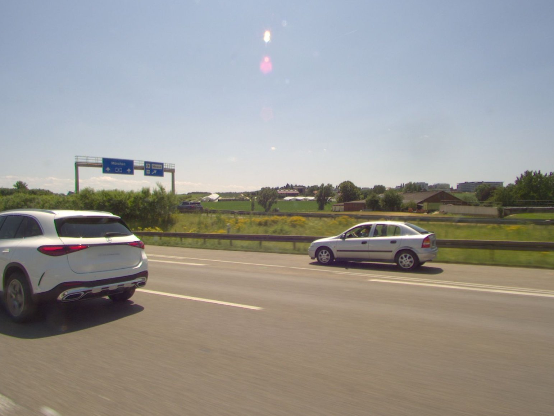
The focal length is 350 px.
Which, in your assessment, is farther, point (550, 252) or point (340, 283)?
point (550, 252)

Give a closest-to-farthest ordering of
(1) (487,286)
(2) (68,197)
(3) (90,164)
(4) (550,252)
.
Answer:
(1) (487,286) < (4) (550,252) < (2) (68,197) < (3) (90,164)

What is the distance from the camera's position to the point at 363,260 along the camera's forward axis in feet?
36.4

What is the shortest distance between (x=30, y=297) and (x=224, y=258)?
9.37 m

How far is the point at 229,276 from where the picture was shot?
9575mm

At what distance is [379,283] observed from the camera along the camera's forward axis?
8473mm

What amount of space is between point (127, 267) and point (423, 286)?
6603 mm

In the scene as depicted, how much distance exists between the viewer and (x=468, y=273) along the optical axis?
33.8 feet

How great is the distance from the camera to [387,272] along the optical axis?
1045cm

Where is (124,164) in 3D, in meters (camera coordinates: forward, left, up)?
(60.02, 26.30, 7.11)

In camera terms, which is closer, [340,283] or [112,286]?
[112,286]

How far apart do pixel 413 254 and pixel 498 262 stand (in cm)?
448

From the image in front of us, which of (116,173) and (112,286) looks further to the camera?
(116,173)

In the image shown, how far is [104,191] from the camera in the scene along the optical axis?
35302 millimetres

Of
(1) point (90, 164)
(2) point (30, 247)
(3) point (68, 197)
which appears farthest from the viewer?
(1) point (90, 164)

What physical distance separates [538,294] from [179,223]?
2958cm

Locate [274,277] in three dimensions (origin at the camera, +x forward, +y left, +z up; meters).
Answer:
(9.43, 0.08, -1.80)

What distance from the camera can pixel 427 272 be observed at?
10099mm

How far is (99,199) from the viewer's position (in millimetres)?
34290

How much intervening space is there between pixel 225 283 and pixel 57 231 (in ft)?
13.7

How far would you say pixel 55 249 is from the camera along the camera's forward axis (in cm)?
458

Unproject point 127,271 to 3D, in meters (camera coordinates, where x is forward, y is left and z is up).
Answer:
(4.44, 1.91, -0.78)

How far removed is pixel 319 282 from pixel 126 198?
102ft
